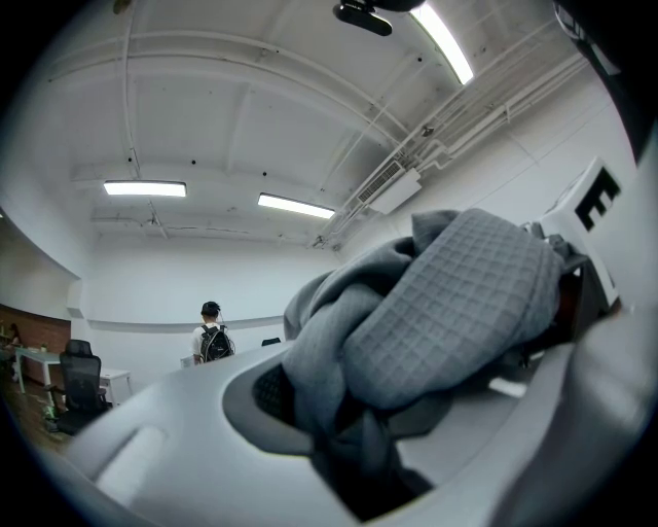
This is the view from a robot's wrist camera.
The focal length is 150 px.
By what amount is pixel (293, 221) deeper than pixel (278, 337)?
(A) 3.0 feet (B) 4.8 feet (C) 7.8 feet (D) 1.8 feet
(D)
How do pixel (203, 179) and pixel (273, 319) compare, which is closer to the camera?
(A) pixel (203, 179) (B) pixel (273, 319)
(A)
What's the distance from my viewpoint to pixel (441, 181)?
(A) 7.2 feet (B) 11.1 feet (C) 4.6 feet
(A)
